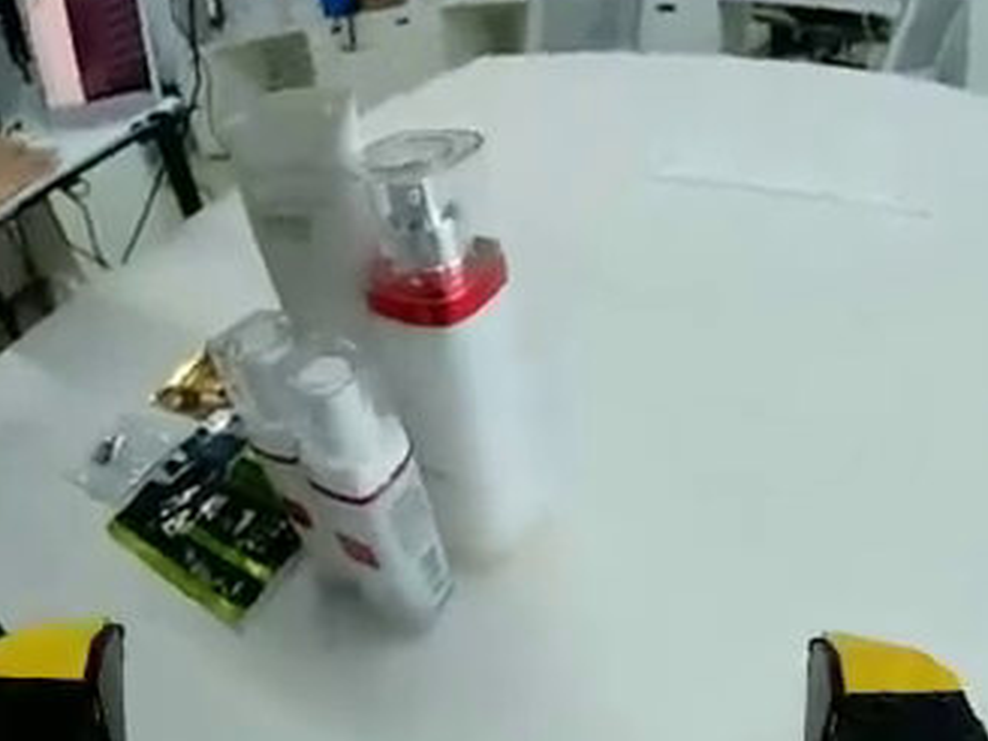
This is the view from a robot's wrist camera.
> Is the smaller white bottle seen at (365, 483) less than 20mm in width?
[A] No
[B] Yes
[A] No
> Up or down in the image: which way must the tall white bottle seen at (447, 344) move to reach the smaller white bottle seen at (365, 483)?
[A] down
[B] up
[A] down
